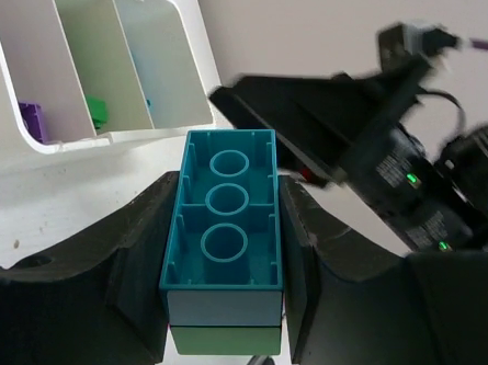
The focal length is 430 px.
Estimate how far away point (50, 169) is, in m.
0.33
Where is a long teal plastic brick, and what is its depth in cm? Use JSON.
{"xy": [222, 280], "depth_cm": 11.2}
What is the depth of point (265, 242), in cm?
12.3
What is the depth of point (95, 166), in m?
0.39
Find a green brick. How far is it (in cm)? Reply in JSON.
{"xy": [192, 340], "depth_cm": 11.8}
